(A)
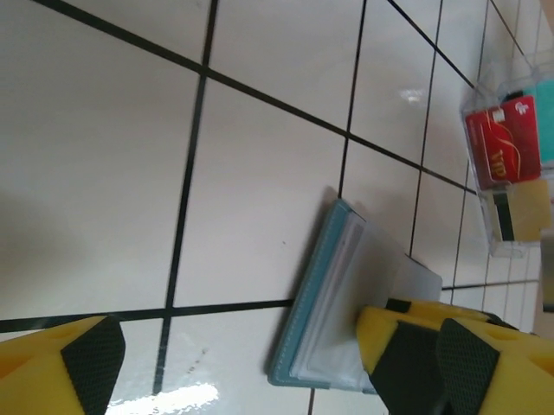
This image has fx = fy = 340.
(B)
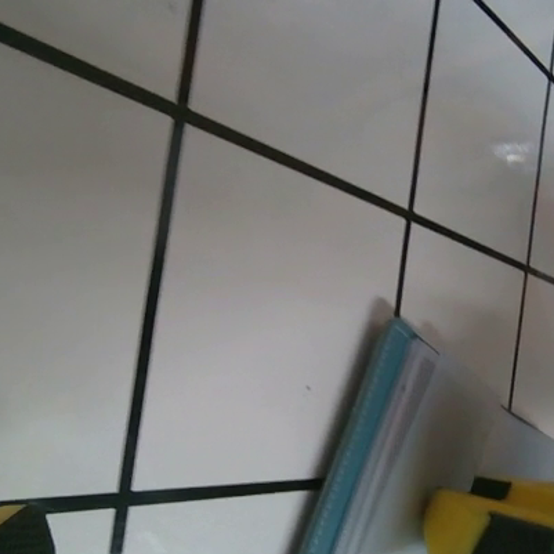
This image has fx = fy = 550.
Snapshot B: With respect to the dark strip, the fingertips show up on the left side of the frame.
